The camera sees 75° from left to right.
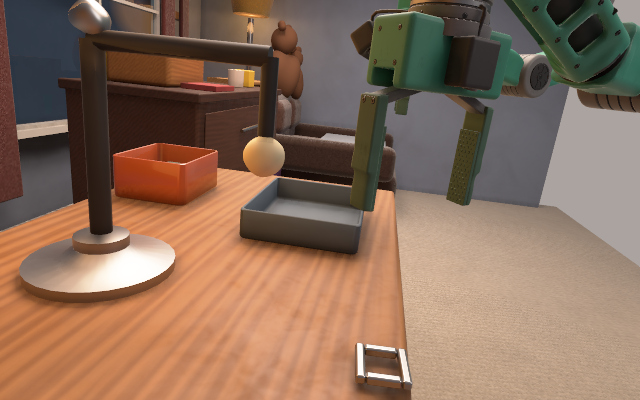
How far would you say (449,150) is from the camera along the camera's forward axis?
4.529 m

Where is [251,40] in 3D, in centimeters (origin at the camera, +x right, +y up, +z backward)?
(-69.9, 162.7, -426.0)

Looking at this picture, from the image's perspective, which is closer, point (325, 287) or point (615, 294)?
point (325, 287)

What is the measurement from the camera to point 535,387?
67.24 inches

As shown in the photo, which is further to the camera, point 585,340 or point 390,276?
point 585,340

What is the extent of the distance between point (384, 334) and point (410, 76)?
1.033 ft

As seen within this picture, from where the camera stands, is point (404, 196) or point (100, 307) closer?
point (100, 307)

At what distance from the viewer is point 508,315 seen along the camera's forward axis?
2.248 m

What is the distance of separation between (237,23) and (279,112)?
1.525 meters

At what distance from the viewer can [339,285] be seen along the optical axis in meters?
0.602

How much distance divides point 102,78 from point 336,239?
0.411 meters

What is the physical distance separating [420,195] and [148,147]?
12.729 ft

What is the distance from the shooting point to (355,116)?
458.2 cm

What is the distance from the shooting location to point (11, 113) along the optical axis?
7.172ft

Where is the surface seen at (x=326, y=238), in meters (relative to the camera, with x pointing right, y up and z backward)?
(0.011, -0.065, -0.705)

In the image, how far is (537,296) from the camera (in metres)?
2.500

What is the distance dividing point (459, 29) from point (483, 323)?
2.123 meters

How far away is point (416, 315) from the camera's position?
215.4 centimetres

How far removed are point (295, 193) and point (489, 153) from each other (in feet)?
13.167

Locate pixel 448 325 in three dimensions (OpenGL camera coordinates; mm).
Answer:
(644, -629, -2093)

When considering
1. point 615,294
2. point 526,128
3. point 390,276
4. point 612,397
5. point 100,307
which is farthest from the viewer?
point 526,128

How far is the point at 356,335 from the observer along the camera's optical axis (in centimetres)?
48.8

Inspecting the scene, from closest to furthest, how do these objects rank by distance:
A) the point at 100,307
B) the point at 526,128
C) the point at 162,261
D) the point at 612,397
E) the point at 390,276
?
the point at 100,307, the point at 162,261, the point at 390,276, the point at 612,397, the point at 526,128
